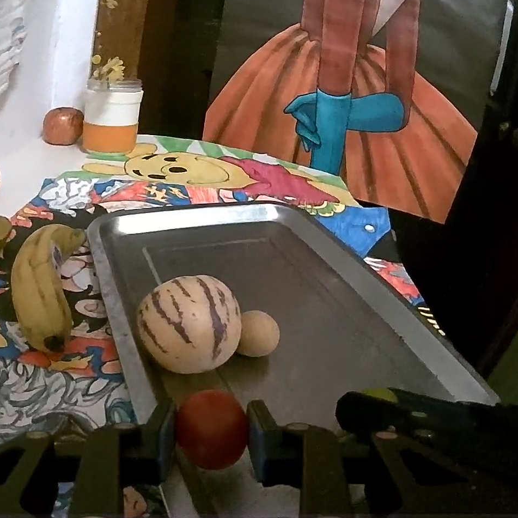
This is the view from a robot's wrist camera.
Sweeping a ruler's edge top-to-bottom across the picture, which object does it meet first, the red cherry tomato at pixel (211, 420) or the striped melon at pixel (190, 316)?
the striped melon
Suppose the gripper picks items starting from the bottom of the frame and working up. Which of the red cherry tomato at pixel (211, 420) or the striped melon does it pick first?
the red cherry tomato
